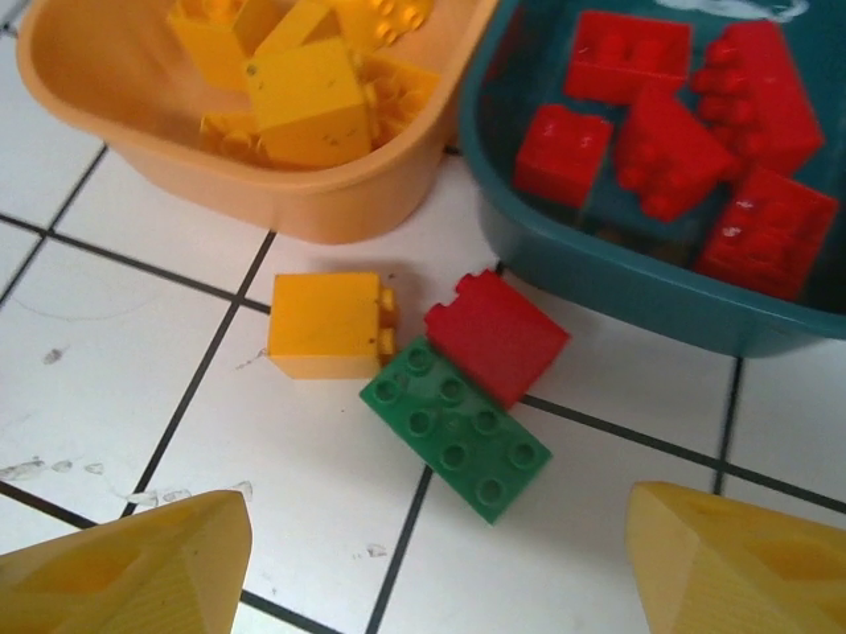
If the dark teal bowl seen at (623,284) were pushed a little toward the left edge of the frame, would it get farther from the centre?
No.
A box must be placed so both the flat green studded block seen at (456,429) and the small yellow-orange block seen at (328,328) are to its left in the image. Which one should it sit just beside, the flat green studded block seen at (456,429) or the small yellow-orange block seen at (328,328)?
The flat green studded block.
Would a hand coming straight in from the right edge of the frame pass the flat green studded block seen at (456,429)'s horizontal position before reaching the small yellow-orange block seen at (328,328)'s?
Yes.
